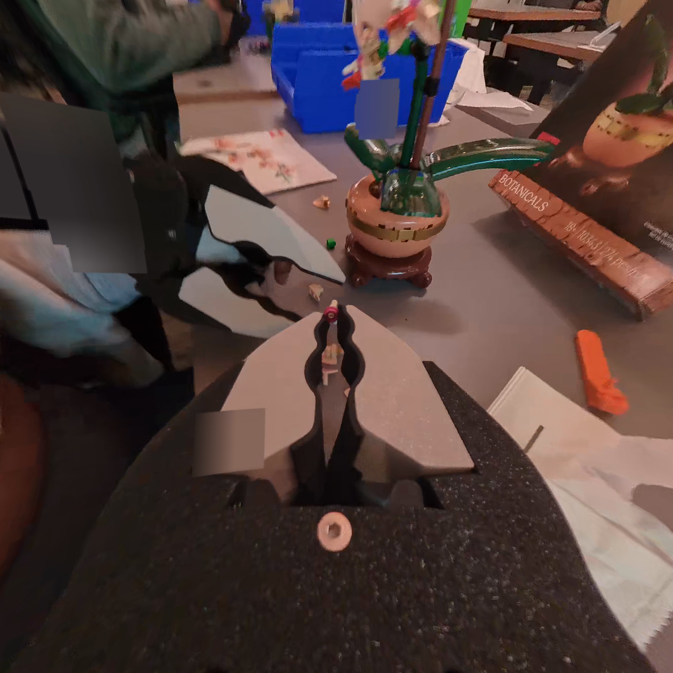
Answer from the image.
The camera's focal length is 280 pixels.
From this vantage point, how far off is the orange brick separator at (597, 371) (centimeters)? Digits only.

20.1

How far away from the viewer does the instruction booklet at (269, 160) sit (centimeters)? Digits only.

41.5

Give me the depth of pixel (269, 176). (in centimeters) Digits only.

38.4

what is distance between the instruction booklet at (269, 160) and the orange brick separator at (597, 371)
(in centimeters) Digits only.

45.5

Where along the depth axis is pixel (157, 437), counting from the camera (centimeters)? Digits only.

6.9

